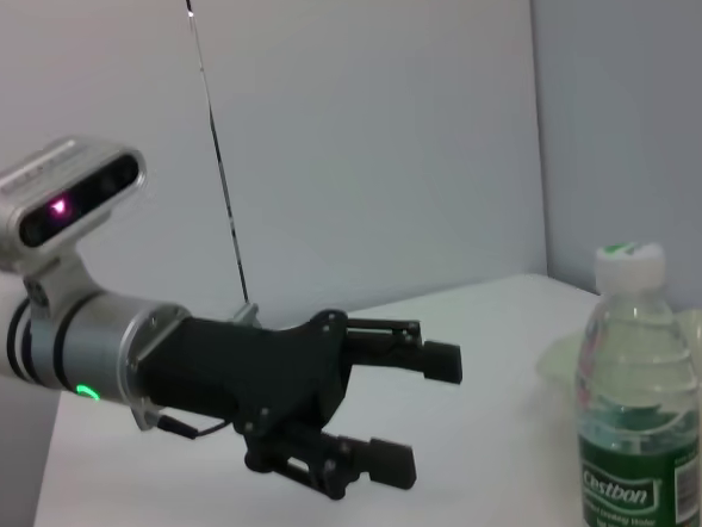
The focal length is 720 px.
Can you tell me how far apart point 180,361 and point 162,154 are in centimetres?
48.3

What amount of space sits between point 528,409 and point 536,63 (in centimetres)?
49.0

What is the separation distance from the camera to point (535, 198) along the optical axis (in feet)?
3.098

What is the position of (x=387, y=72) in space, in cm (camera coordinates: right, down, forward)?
(4.4, -22.6, 85.5)

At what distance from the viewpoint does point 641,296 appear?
0.348 meters

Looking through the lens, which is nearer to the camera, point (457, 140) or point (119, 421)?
point (119, 421)

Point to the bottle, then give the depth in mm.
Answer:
(635, 432), 353 mm

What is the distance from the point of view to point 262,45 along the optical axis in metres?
0.810

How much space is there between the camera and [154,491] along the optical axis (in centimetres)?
54.1

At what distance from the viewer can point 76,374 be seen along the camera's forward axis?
390 millimetres

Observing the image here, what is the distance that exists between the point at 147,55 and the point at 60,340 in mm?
474

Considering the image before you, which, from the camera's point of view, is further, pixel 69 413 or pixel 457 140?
pixel 457 140

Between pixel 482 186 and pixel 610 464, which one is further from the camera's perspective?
pixel 482 186

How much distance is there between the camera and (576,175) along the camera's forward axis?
2.842 ft

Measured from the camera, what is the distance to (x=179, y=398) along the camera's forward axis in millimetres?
375

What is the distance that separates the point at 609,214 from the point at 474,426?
36.5 centimetres

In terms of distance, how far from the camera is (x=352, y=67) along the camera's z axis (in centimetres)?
84.2

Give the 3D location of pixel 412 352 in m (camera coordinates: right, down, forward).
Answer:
(0.035, 0.050, 0.402)
